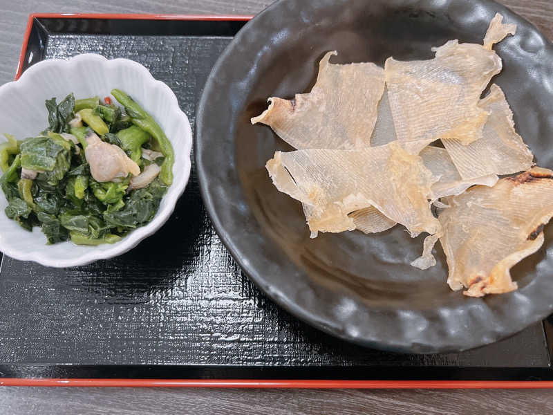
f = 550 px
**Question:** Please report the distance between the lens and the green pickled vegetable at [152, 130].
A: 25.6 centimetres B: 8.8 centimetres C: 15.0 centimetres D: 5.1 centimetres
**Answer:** A: 25.6 centimetres

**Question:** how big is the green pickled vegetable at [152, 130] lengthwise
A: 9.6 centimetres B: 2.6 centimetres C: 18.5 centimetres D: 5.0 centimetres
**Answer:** D: 5.0 centimetres

